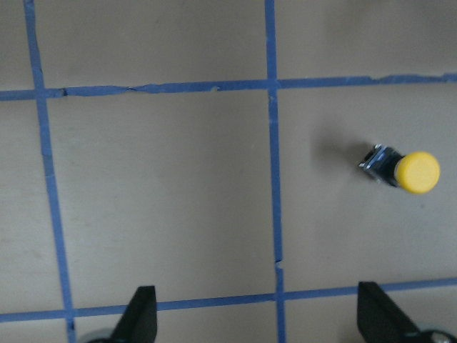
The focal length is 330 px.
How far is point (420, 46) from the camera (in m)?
0.351
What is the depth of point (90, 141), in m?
0.345
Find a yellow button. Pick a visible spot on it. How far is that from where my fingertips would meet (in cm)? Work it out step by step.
Where the fingertips would meet: at (255, 293), depth ≈ 16.0 cm
Yellow button: at (418, 169), depth ≈ 28.6 cm
Forward = object depth - fingertip depth = 28.6 - 16.0 = 12.6 cm
Right of the fingertips ≈ 15.0 cm
Down from the fingertips ≈ -6.0 cm
Distance = √(forward² + right² + down²) = √(12.6² + 15.0² + (-6.0)²) = 20.5 cm
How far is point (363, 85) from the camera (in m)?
0.354
